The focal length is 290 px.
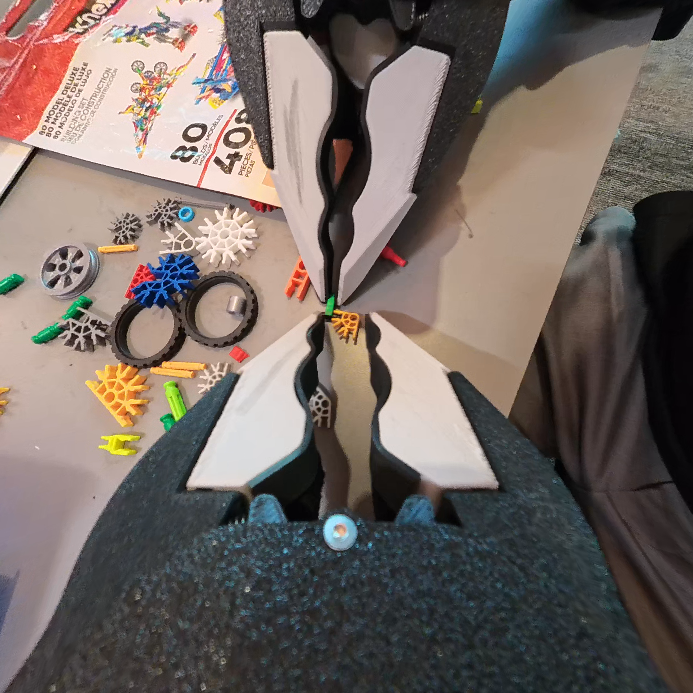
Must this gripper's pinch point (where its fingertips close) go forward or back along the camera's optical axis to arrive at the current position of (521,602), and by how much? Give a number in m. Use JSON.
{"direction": "back", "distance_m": 0.108}

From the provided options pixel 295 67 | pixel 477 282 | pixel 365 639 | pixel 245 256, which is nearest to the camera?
pixel 365 639

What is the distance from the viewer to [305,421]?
77mm

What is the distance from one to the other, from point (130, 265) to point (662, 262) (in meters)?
0.363

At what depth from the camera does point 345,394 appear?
0.149 m

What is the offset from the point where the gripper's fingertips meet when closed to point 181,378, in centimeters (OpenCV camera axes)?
(-9.3, 3.3, 1.1)

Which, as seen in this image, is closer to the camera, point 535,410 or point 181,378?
point 181,378

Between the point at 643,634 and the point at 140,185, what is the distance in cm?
44.1

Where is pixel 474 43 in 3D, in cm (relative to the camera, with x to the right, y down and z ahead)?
(4.0, -9.6, 9.2)

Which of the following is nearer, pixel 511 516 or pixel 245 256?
pixel 511 516

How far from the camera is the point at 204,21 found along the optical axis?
220 millimetres

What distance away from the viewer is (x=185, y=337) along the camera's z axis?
0.167m

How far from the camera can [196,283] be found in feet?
0.552

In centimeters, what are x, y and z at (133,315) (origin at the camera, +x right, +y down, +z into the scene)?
(-12.8, -1.9, 17.5)

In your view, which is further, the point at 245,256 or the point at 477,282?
the point at 245,256

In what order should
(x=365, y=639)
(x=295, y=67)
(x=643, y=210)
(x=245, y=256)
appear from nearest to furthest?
(x=365, y=639), (x=295, y=67), (x=245, y=256), (x=643, y=210)

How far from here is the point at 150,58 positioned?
0.219 m

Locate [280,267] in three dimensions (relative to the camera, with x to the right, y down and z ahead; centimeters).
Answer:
(-3.8, -4.6, 17.0)

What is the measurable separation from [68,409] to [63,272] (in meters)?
0.086

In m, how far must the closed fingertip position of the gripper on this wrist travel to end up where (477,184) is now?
0.108

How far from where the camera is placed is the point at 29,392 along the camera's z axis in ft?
0.567

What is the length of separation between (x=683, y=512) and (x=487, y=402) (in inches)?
9.36

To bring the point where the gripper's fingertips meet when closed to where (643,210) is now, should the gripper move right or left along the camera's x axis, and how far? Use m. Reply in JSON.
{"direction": "right", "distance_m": 0.233}

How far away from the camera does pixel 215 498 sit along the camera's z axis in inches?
2.39

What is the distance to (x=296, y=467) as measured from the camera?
6.9 cm

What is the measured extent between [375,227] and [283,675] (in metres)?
0.130

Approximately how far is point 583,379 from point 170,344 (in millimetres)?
293
